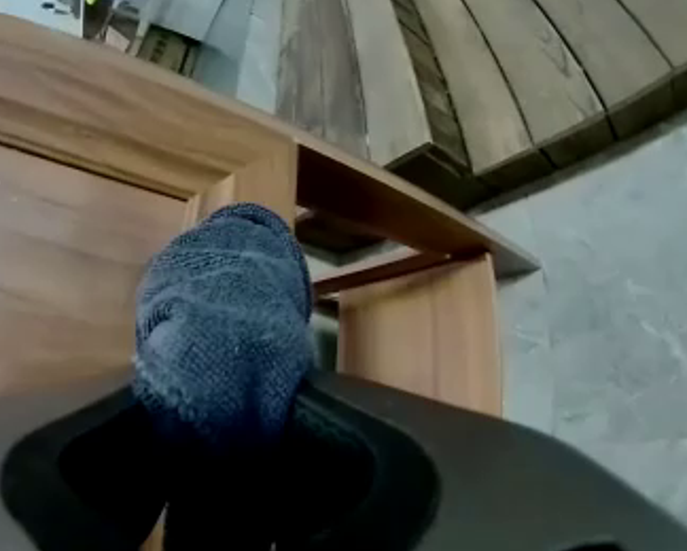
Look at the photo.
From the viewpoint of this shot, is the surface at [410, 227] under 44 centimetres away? yes
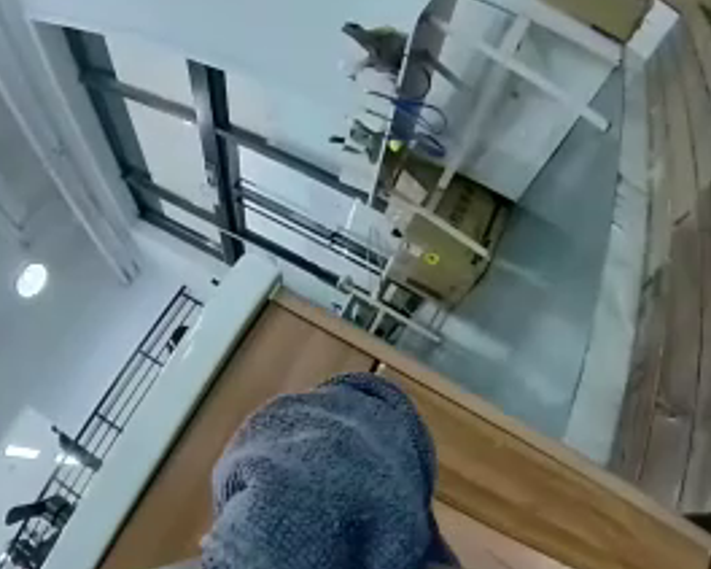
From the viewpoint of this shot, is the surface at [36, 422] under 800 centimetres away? yes
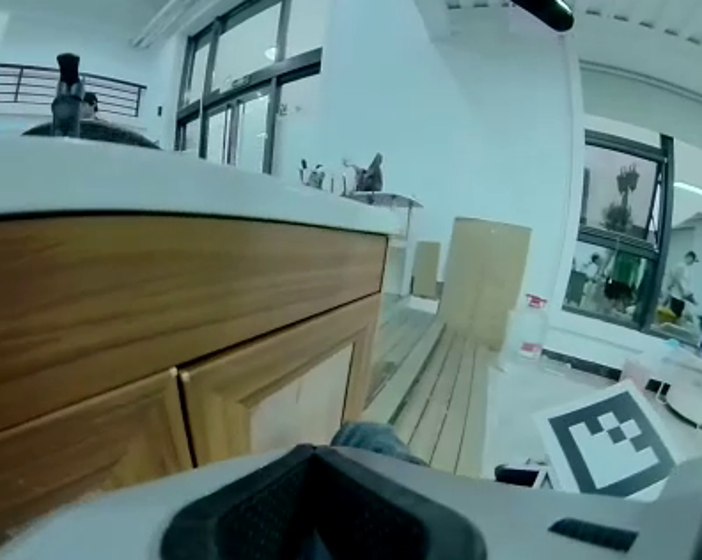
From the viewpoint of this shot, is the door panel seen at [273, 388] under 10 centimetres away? no
